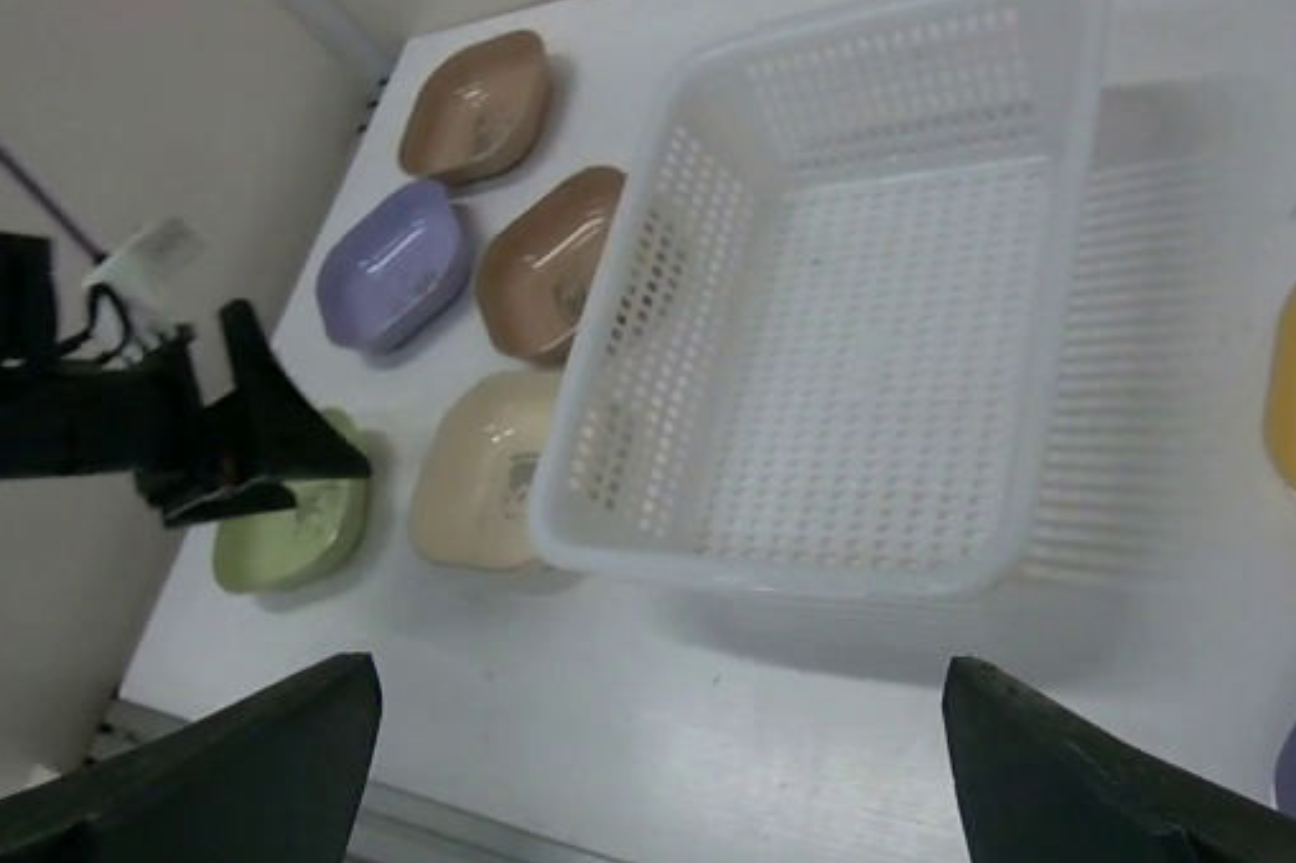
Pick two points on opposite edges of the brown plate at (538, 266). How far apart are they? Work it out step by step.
True size ≈ 13.6 cm
Opposite edges: (509, 352), (566, 183)
Apparent size = sqrt((566 - 509)^2 + (352 - 183)^2) = 178 px
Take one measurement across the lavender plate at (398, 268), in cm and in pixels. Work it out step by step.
True size ≈ 14.6 cm
Opposite edges: (326, 330), (454, 217)
Apparent size = sqrt((454 - 326)^2 + (330 - 217)^2) = 171 px
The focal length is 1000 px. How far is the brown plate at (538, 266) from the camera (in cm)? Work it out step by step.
Distance from the camera = focal length * true size / apparent size = 1000 * 13.6 / 178 = 76.4 cm
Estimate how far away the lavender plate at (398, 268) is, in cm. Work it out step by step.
Distance from the camera = focal length * true size / apparent size = 1000 * 14.6 / 171 = 85.4 cm
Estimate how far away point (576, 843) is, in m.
0.57
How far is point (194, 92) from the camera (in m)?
0.91
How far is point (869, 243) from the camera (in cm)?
62.1
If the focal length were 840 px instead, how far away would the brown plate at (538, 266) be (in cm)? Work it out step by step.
Distance from the camera = focal length * true size / apparent size = 840 * 13.6 / 178 = 64.2 cm
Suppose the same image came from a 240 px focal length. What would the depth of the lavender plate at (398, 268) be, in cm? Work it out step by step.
Distance from the camera = focal length * true size / apparent size = 240 * 14.6 / 171 = 20.5 cm
